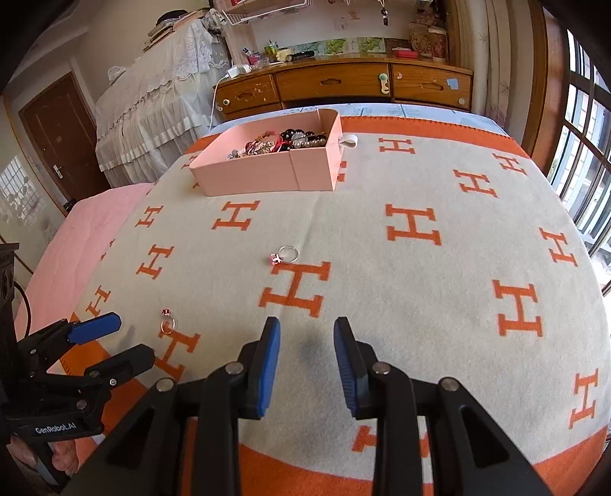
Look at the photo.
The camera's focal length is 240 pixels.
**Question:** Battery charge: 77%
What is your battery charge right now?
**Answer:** It is at 77%.

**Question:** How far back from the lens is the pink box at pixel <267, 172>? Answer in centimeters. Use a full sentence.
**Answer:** The depth of the pink box at pixel <267, 172> is 22 cm.

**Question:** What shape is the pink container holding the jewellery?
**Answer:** It is a rectangular, open-topped box.

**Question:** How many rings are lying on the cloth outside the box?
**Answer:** Two

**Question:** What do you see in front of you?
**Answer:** A pink box of jewellery and a couple of rings sit on a cream and orange cloth patterned with the letter H, with a wooden piece of furniture with drawers behind it.

